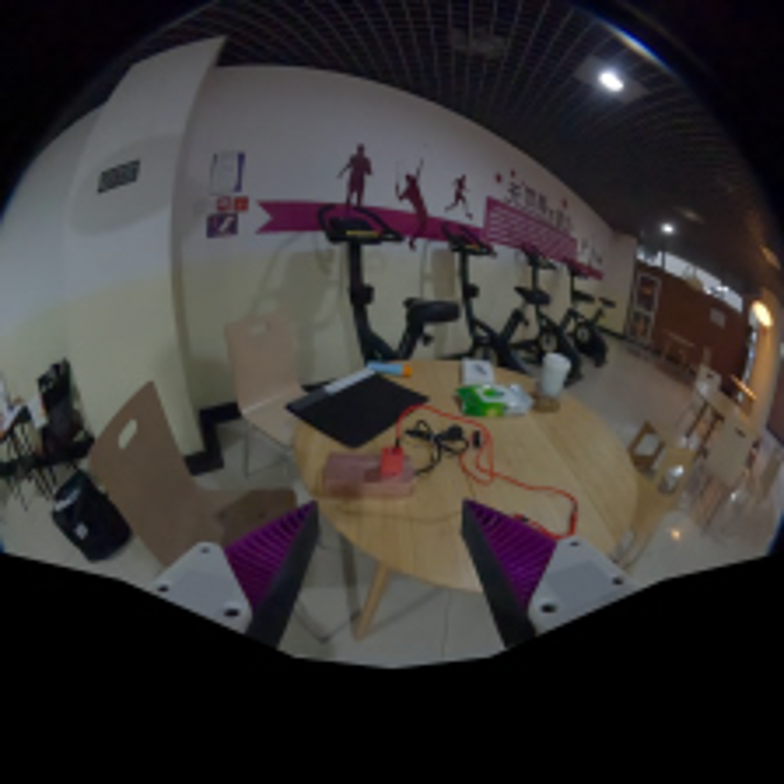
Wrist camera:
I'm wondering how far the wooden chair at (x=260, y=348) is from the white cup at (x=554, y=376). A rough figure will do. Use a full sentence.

The white cup at (x=554, y=376) and the wooden chair at (x=260, y=348) sit about 126 centimetres from each other.

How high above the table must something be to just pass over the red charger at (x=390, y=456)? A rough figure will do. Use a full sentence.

Measured up from the table, the highest point of the red charger at (x=390, y=456) is at 7 centimetres.

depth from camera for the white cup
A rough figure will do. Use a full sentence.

From where the picture was taken, the white cup is about 83 centimetres away.

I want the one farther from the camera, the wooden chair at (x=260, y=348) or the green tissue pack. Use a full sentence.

Between the wooden chair at (x=260, y=348) and the green tissue pack, the one lying at greater depth is the wooden chair.

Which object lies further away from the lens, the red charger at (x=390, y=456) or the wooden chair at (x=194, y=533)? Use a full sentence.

Between the red charger at (x=390, y=456) and the wooden chair at (x=194, y=533), the greater distance from the camera belongs to the wooden chair.

